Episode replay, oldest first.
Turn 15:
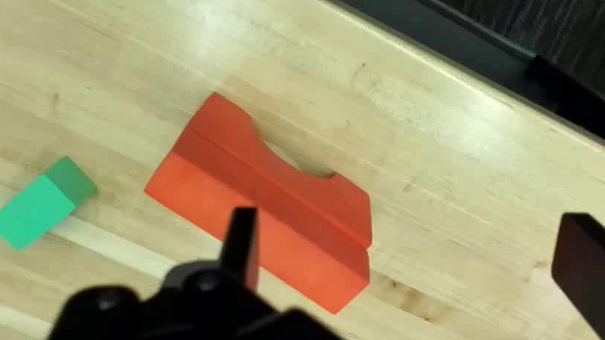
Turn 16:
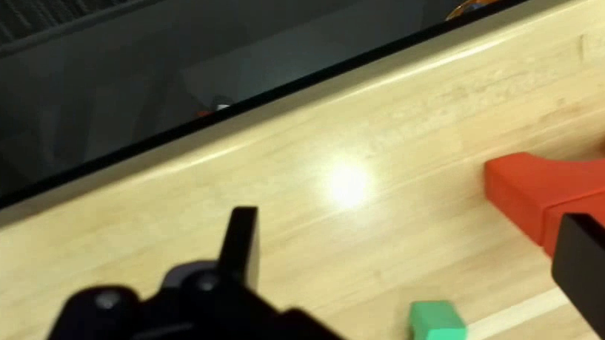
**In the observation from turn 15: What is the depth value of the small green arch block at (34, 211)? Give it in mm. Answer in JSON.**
{"estimate_mm": 433}

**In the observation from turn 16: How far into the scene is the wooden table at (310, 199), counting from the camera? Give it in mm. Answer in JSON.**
{"estimate_mm": 407}

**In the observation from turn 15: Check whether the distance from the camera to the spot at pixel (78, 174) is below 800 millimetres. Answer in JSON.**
{"estimate": true}

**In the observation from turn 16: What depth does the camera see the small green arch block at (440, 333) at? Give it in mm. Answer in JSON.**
{"estimate_mm": 448}

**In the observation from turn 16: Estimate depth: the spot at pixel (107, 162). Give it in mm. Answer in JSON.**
{"estimate_mm": 400}

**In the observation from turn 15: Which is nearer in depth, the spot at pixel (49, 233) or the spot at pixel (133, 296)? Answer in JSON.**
{"estimate": "spot at pixel (133, 296)"}

